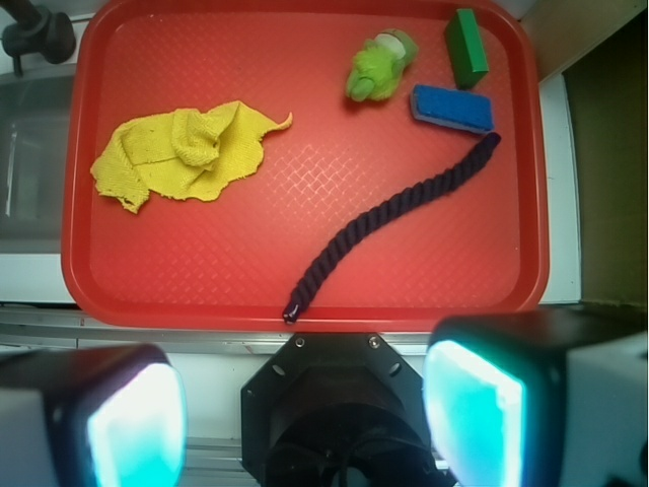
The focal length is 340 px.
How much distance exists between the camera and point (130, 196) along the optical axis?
27.6 cm

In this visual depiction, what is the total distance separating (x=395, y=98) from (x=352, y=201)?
0.10 meters

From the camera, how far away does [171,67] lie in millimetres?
289

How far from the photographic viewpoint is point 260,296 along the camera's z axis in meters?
0.28

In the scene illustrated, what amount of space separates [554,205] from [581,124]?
8.3cm

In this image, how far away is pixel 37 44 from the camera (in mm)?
266

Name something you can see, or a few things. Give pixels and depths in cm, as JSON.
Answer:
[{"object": "green block", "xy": [466, 47], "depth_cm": 27.0}]

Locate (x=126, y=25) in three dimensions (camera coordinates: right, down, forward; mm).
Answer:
(-169, -206, 290)

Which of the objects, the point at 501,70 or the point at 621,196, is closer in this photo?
the point at 621,196

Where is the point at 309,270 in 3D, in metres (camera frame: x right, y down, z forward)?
(0.001, 0.018, 0.278)

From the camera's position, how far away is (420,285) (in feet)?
0.95

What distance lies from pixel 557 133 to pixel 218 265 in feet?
1.11

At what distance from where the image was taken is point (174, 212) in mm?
284

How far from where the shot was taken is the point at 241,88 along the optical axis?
290mm

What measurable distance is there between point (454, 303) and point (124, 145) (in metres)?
0.32

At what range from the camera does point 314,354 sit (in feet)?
0.90
